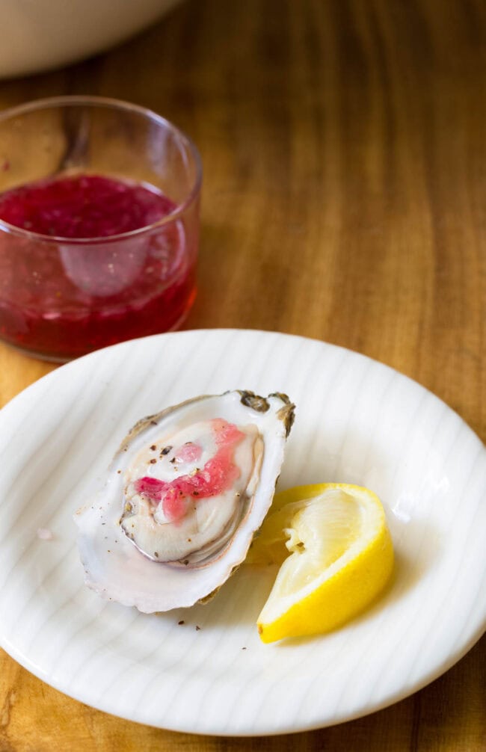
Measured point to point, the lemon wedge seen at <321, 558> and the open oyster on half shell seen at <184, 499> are 4.6 centimetres apart.
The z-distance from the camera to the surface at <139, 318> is 55.9 centimetres.
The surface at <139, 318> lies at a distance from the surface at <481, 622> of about 19.0 centimetres.
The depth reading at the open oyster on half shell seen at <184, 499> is 46.0 centimetres.
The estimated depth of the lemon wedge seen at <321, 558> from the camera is 44.7 centimetres.
